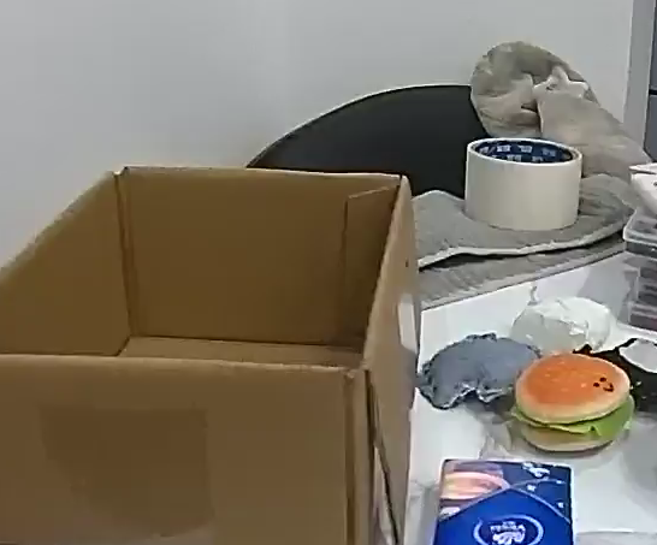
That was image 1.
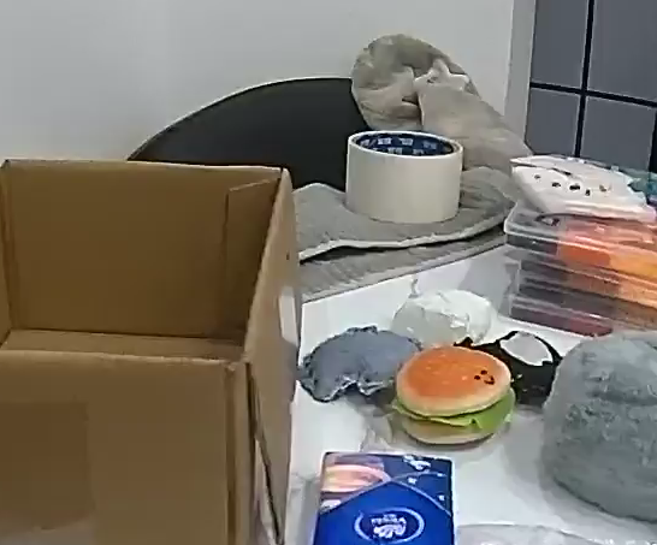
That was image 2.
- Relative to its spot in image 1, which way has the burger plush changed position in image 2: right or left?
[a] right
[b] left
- [b] left
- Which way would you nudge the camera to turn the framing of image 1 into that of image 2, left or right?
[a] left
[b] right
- [b] right
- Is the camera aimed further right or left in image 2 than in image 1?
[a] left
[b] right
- [b] right
